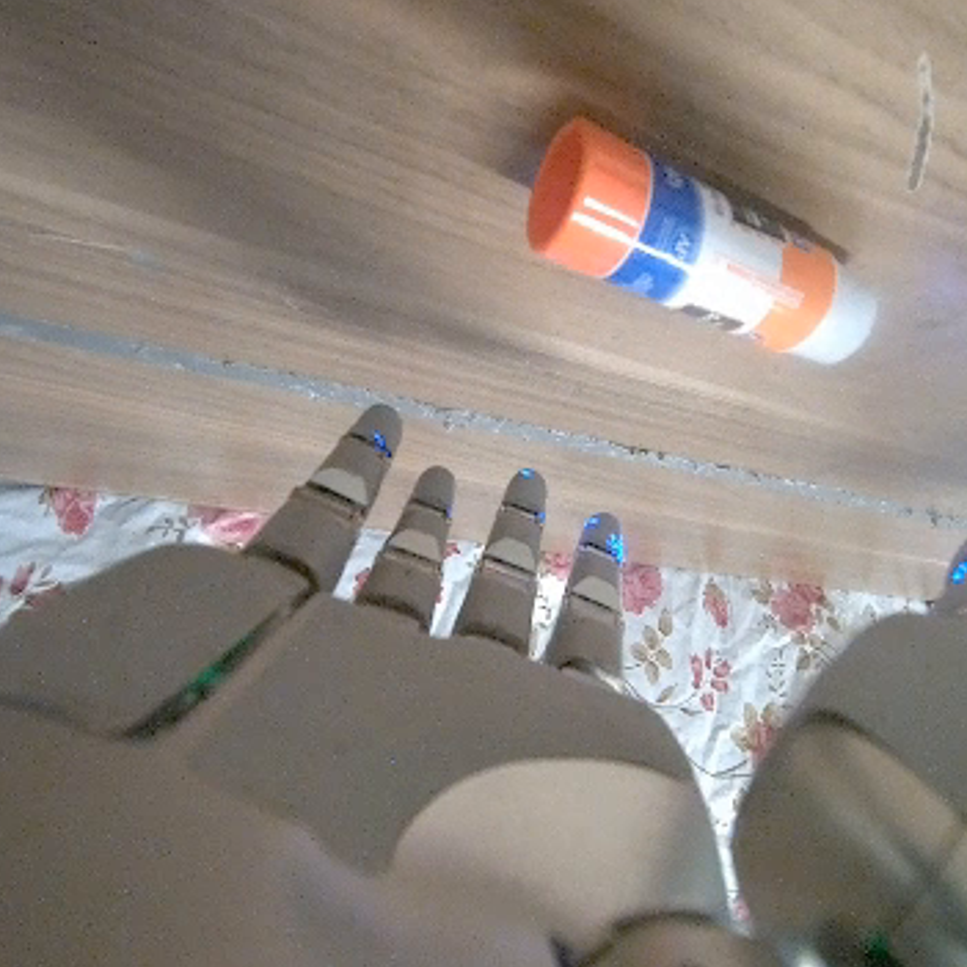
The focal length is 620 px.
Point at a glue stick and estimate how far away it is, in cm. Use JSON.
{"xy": [635, 224], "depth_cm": 12.9}
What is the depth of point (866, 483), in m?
0.359
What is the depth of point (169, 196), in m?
0.159
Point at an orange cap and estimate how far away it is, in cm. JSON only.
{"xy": [593, 183], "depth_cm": 12.3}
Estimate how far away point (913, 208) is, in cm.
15.5
